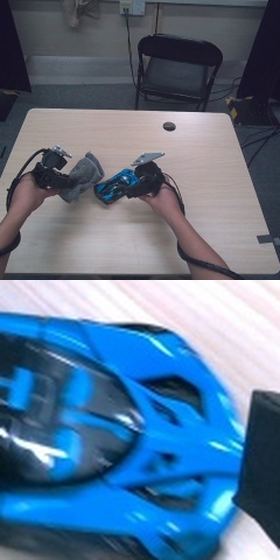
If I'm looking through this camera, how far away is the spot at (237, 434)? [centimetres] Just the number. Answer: 14.4
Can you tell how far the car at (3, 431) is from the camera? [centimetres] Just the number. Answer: 12.2
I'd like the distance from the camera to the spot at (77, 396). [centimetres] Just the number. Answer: 13.3
